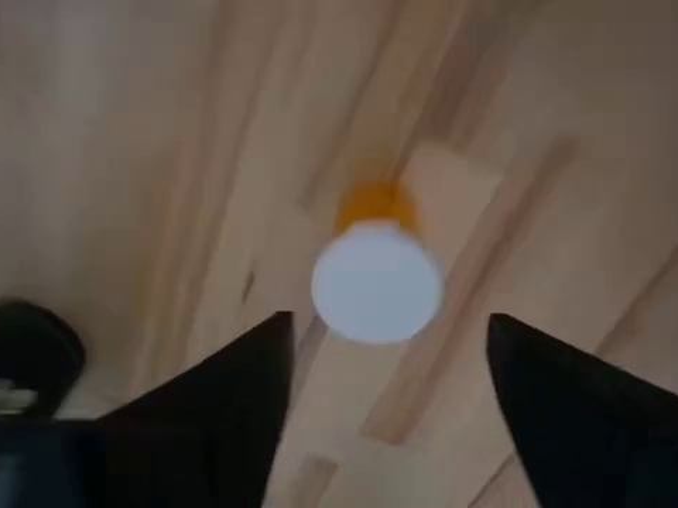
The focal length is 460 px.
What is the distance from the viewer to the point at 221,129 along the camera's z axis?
0.664 ft

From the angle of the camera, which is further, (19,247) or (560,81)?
(19,247)

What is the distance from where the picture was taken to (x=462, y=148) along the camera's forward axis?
197 millimetres

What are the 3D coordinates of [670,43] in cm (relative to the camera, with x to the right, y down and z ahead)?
(12.8, -8.2, 17.1)

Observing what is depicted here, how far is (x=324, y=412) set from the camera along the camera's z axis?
0.894 ft

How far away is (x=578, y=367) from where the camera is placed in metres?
0.075

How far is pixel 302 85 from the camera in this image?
0.627ft

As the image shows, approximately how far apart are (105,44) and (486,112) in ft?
0.524

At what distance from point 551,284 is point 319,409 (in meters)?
0.149

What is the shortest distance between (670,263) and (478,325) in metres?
0.096

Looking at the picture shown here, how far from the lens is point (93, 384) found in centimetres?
27.6

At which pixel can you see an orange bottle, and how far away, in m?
[376, 275], 0.148 m

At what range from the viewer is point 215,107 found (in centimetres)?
19.8

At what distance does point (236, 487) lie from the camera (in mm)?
68

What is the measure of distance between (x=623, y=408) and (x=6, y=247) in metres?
0.275

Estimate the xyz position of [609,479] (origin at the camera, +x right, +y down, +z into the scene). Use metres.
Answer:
(0.039, 0.033, 0.064)

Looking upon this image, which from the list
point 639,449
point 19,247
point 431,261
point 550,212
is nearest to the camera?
point 639,449

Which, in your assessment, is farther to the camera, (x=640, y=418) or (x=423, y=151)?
(x=423, y=151)
